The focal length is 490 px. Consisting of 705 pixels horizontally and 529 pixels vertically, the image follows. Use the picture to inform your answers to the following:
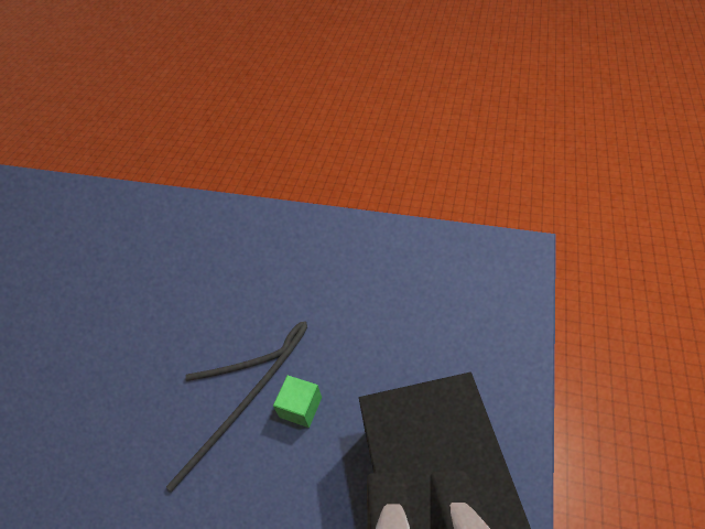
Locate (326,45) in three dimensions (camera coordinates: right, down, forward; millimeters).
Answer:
(-113, -956, 2144)

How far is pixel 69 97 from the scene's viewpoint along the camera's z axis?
2.060m

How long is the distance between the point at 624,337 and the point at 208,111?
5.292ft

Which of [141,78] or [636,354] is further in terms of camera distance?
[141,78]

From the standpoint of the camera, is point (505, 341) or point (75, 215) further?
point (75, 215)

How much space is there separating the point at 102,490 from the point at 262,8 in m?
2.491

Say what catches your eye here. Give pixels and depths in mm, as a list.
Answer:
- block (297, 401): 404 mm
- box (441, 442): 328 mm

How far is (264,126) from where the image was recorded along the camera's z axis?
1.824 metres

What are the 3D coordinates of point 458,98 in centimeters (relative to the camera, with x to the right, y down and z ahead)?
(39.6, -61.8, 182.8)

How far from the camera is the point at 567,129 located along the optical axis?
1.669 metres

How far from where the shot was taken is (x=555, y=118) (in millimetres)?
1711

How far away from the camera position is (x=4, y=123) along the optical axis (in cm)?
197.9

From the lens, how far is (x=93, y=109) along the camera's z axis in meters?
1.989

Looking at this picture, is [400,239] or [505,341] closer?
[505,341]

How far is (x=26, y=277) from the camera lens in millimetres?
551

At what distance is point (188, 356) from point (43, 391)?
13.7cm

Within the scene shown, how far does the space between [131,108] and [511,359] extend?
1.976 meters

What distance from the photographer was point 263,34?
7.387ft
